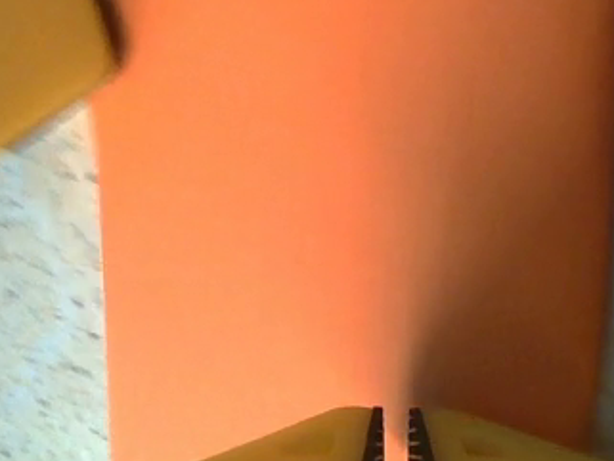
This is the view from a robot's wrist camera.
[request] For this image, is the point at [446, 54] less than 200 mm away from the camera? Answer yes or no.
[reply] Yes.
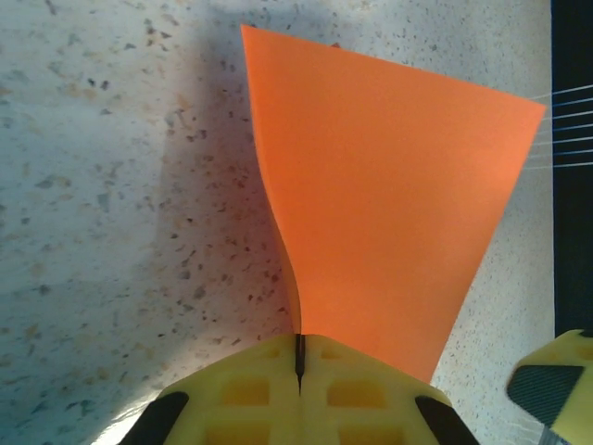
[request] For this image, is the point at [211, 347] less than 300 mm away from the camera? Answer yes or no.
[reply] Yes.
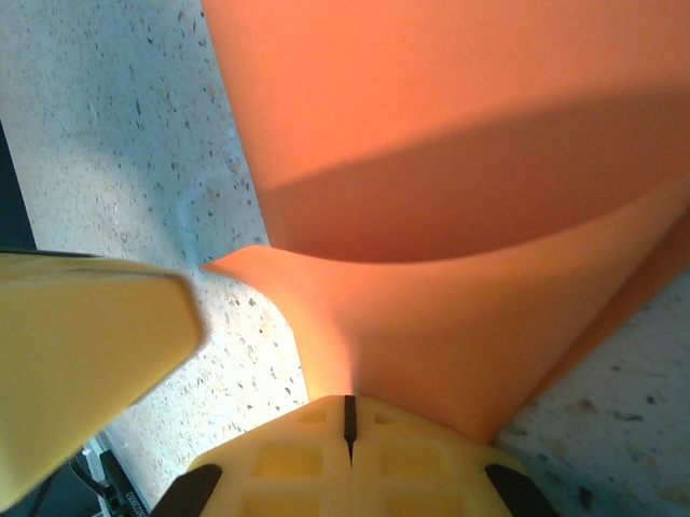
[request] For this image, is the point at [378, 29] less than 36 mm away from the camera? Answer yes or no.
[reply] No.
